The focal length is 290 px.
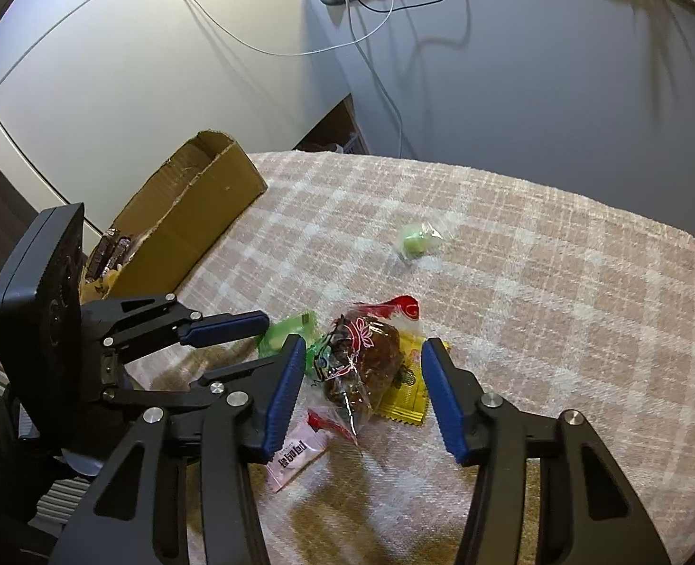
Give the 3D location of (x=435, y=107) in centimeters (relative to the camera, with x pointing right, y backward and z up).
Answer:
(19.7, -55.7, 39.6)

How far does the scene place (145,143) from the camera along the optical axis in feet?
1.097

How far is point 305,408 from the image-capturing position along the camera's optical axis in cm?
15.4

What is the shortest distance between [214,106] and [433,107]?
0.467 metres

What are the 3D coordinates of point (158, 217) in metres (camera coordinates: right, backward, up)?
(-0.269, -0.345, 0.089)

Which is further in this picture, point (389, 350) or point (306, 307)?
point (306, 307)

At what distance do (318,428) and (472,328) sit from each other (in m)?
0.099

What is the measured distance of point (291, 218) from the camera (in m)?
0.240

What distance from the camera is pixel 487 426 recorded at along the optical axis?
0.213 feet

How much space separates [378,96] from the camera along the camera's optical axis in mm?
610

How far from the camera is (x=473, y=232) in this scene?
17.0 cm

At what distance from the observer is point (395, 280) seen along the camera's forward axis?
0.575 feet

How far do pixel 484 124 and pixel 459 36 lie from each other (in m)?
0.208

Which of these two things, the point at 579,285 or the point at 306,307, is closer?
the point at 579,285

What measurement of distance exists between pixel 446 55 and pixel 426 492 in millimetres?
652

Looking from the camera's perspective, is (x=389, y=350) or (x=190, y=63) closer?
(x=389, y=350)

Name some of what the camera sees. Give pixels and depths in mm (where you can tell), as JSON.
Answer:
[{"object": "wafer packet", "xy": [287, 333]}, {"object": "yellow sachet", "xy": [408, 392], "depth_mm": 133}, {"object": "dried-fruit bag", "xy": [363, 354], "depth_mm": 125}, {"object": "pink packet", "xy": [299, 454], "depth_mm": 138}, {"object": "box", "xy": [187, 221], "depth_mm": 235}]

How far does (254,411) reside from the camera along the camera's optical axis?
7.4 centimetres
